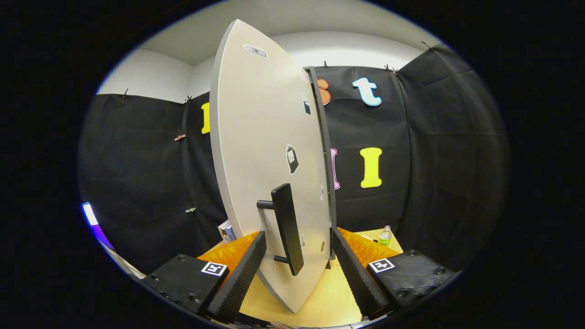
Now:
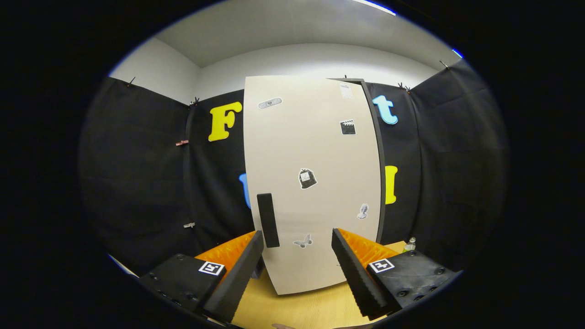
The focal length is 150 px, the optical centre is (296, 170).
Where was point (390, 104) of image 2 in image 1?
[373, 86]
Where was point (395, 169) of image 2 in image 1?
[379, 151]
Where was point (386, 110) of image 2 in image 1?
[368, 92]
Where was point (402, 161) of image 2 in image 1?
[386, 143]
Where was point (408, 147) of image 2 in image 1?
[394, 129]
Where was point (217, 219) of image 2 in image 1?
[214, 202]
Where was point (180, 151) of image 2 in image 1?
[179, 144]
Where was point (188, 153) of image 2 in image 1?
[186, 146]
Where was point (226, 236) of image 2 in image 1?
[222, 217]
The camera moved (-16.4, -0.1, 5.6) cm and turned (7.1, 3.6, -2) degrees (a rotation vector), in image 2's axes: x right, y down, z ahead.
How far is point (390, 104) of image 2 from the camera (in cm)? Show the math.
Match in image 1: (373, 86)
Lens distortion: too large to triangulate
Depth by eye ≈ 78.1 cm
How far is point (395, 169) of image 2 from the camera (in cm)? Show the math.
Match in image 1: (379, 151)
Lens distortion: too large to triangulate
Depth by eye ≈ 80.1 cm
